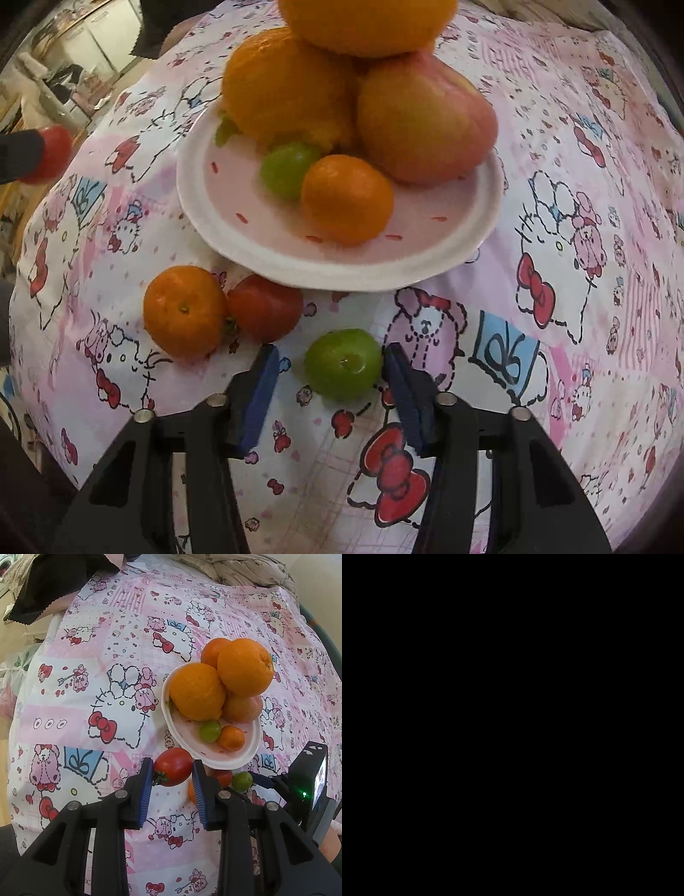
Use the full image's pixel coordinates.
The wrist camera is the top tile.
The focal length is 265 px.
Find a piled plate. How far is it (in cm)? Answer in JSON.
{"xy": [428, 273], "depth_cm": 10.6}
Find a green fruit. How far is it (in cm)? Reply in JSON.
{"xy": [344, 364], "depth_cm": 10.0}
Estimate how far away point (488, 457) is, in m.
0.098
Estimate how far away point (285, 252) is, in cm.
12.2
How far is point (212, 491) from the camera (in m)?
0.041
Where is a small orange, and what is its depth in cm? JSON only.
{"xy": [185, 310], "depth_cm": 9.8}
